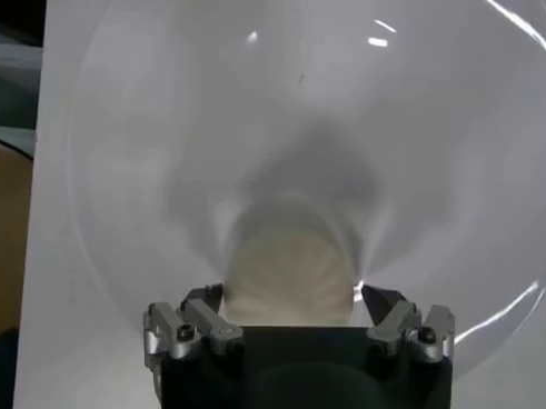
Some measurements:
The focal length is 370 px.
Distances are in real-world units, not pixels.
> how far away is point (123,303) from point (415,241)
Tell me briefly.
That's roughly 19.8cm.
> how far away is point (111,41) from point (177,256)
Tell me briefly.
That's roughly 14.1cm.
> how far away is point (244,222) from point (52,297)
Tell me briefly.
That's roughly 14.3cm.
